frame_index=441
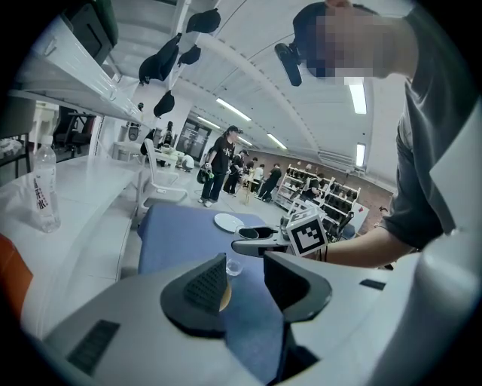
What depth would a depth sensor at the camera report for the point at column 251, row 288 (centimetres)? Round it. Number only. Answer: 25
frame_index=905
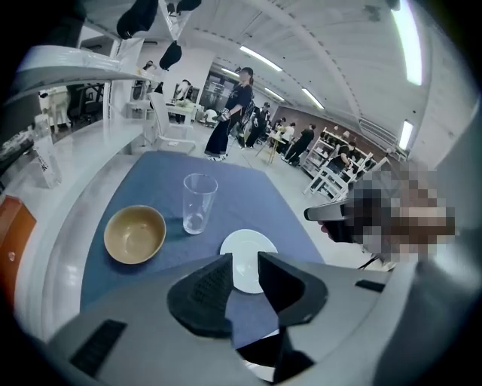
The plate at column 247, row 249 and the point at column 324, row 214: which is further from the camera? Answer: plate at column 247, row 249
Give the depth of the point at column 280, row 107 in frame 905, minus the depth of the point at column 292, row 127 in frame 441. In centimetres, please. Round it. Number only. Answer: 146
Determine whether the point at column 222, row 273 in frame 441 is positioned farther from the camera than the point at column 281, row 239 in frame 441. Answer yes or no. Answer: no
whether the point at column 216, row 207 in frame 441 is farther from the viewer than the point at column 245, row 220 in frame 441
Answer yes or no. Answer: yes
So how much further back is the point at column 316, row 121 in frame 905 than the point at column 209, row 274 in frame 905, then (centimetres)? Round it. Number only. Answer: 361
